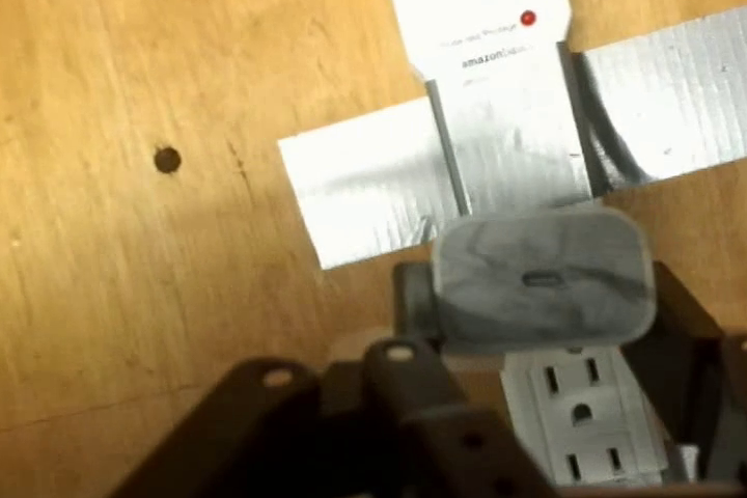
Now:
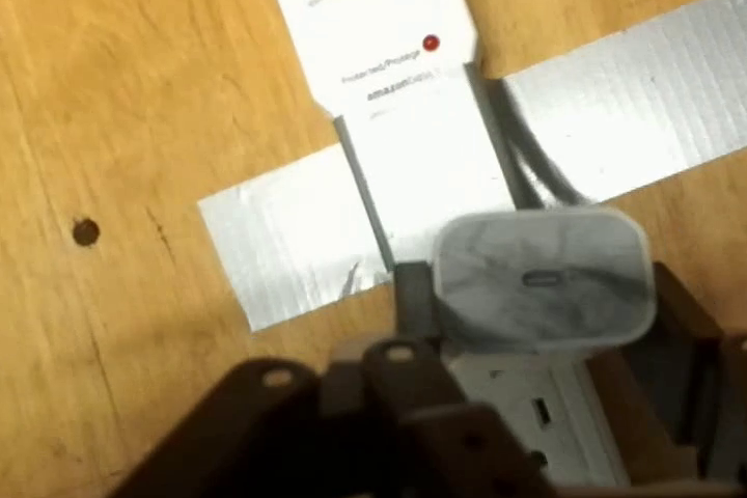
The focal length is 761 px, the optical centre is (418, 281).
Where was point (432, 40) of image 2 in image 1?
[529, 16]
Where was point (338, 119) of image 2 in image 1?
[431, 83]
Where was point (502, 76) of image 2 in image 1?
[583, 50]
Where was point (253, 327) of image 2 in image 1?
[324, 265]
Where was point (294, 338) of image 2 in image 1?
[361, 280]
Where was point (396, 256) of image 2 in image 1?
[467, 212]
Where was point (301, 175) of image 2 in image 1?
[379, 126]
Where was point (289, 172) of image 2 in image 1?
[370, 122]
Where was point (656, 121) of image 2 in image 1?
[721, 109]
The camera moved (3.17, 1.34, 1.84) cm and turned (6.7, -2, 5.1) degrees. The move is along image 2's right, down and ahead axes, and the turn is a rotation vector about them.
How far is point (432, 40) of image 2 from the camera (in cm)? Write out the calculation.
Match in image 1: (529, 16)
Lens distortion: small
Corrected for the turn = (529, 16) rotated by (-6.7, 2, -5.1) degrees = (533, 102)
Parallax in x = 533 - 432 = 101 px
Pixels from centre = 533 - 418 = 115 px
Depth = (focal length × move right - pixels from centre × move ahead) / parallax = (761 × 3.17 - 115 × 1.84) / 101 = (2412.37 - 211.6) / 101 = 2200.77 / 101 = 21.8 cm
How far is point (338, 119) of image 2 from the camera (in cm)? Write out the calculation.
Match in image 1: (431, 83)
Lens distortion: small
Corrected for the turn = (431, 83) rotated by (-6.7, 2, -5.1) degrees = (444, 174)
Parallax in x = 444 - 338 = 106 px
Pixels from centre = 444 - 418 = 26 px
Depth = (focal length × move right - pixels from centre × move ahead) / parallax = (761 × 3.17 - 26 × 1.84) / 106 = (2412.37 - 47.84) / 106 = 2364.53 / 106 = 22.3 cm
